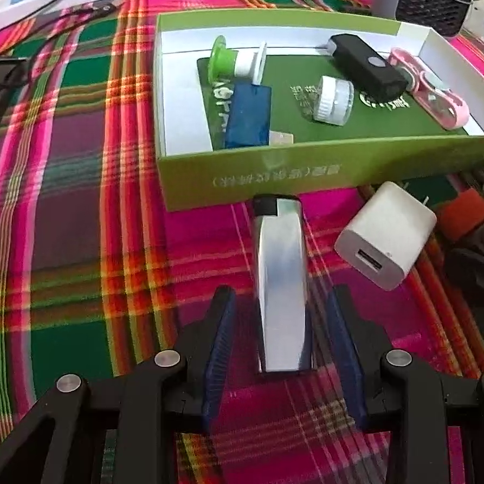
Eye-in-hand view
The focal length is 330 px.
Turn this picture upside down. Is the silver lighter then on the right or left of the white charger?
right
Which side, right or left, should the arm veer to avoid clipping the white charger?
left
